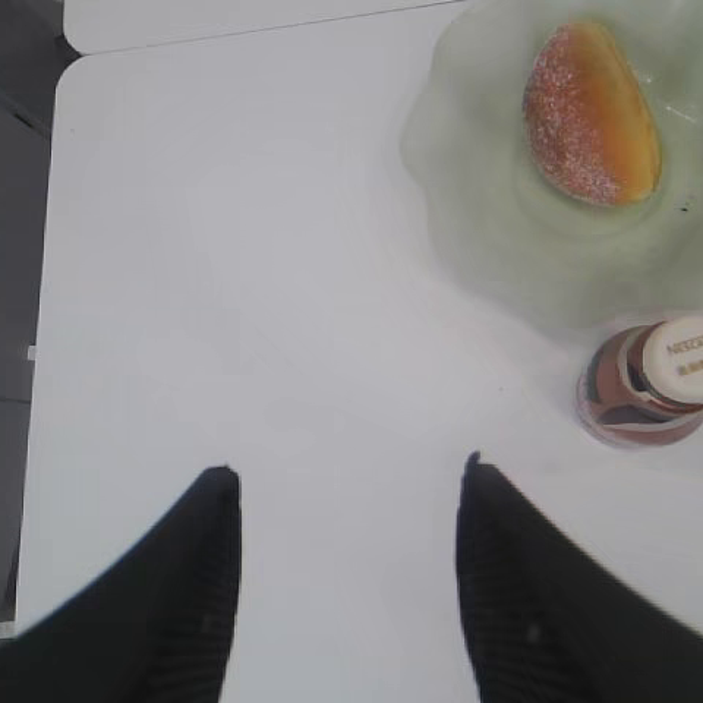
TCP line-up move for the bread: 0.134 meters right, then 0.036 meters up.
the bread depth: 0.394 meters.
